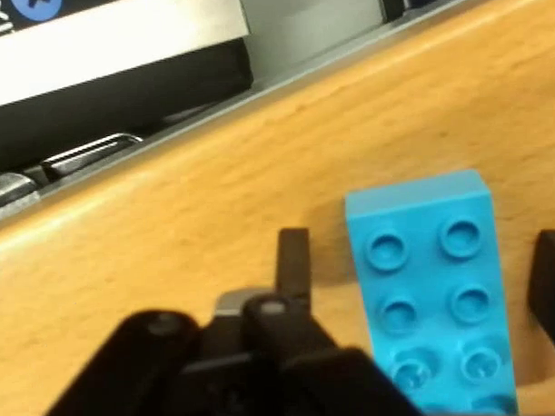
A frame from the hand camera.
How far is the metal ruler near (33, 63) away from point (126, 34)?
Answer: 44mm
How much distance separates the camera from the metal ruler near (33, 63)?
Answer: 292mm
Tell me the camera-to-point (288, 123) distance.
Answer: 170mm
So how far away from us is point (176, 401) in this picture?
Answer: 111mm
